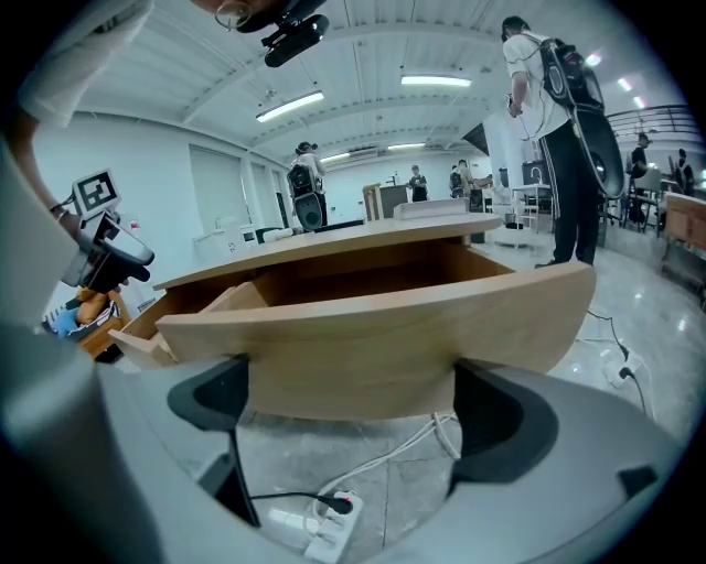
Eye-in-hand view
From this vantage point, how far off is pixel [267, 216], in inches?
Somewhere near 167.8 in.
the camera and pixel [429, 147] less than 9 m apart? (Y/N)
Y
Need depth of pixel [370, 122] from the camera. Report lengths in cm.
Close to 329.5 cm.
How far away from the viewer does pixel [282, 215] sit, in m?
4.952 m.
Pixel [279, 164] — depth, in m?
I'd say 4.420 m.
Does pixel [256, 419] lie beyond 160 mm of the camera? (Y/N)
Y
